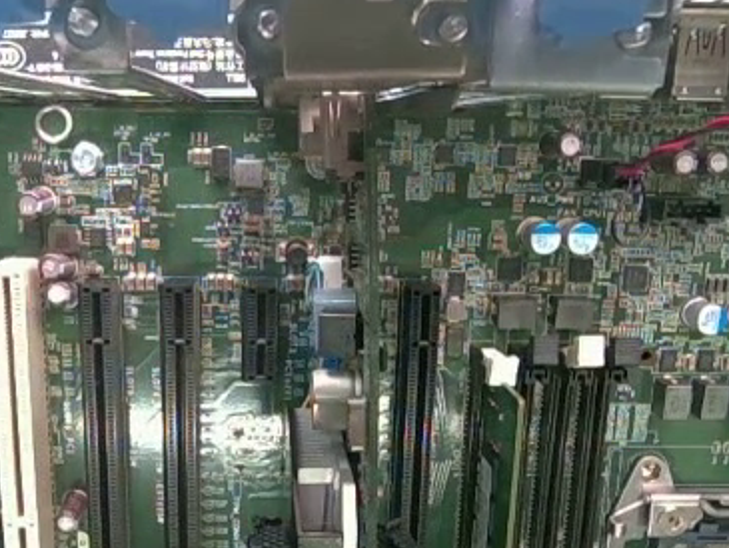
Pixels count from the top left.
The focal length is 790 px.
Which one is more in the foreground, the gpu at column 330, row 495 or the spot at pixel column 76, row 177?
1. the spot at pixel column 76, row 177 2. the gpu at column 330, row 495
2
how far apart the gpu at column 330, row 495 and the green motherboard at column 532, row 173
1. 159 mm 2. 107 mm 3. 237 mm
2
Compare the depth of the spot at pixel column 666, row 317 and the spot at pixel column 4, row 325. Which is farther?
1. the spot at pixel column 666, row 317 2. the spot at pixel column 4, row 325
1
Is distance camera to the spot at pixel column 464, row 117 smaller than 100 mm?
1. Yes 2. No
2
